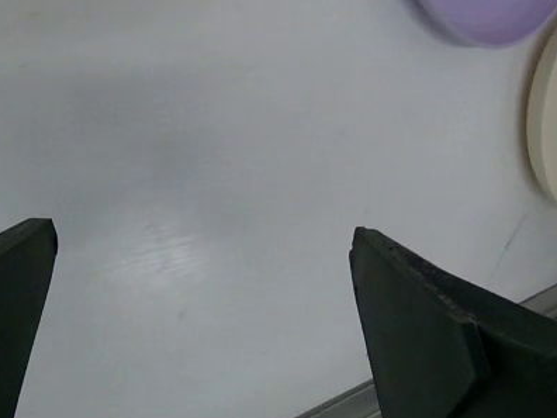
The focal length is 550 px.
Question: How far would I have to move to get from pixel column 93, row 35 to the countertop at pixel column 194, row 0 in a straight line?
Answer: Roughly 57 millimeters.

Question: Of the two, pixel column 523, row 238 and pixel column 55, row 59, which one is farther back?
Answer: Pixel column 523, row 238.

Question: 400 millimeters — is the countertop at pixel column 194, row 0 closer than that to the camera? Return a boolean.
Answer: True

Question: Is pixel column 380, row 341 farther from the camera than pixel column 366, row 104? Return a boolean.
Answer: False

Question: If I'm looking through this camera, how far away is pixel column 258, row 76?
Answer: Roughly 307 millimeters.

Question: Distance from camera to pixel column 540, row 158 minus distance to pixel column 93, row 35: what is it?
Answer: Roughly 219 millimeters.

